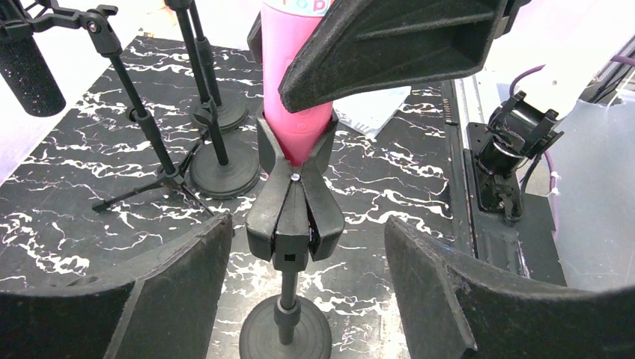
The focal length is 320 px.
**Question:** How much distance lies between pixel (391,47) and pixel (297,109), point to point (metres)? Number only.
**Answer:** 0.043

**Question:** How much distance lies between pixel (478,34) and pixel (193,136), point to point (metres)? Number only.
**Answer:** 0.533

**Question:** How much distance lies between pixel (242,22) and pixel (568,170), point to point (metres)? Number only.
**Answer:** 0.721

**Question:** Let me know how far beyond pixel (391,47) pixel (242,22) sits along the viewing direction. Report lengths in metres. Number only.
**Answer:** 0.604

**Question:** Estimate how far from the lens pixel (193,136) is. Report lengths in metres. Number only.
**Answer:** 0.578

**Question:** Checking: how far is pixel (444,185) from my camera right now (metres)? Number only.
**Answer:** 0.540

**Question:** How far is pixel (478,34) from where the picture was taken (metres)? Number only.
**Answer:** 0.122

